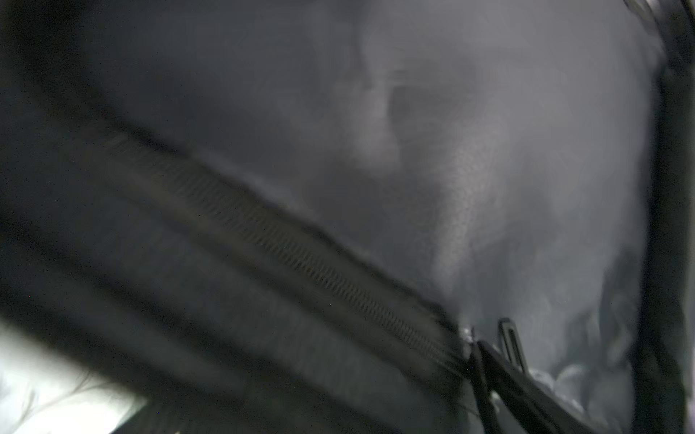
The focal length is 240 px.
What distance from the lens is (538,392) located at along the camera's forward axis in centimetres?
6.8

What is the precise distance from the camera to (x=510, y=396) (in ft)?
0.24

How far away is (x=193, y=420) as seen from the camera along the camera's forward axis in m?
0.08

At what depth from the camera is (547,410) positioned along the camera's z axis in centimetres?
6.2

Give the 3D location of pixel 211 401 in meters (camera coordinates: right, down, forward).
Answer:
(-0.047, 0.059, 0.083)

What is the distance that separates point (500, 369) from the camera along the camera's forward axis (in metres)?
0.08

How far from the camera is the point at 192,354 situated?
0.10m

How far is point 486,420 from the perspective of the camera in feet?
0.27

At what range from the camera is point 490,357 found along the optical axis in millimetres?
83

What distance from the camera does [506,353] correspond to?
0.522 ft
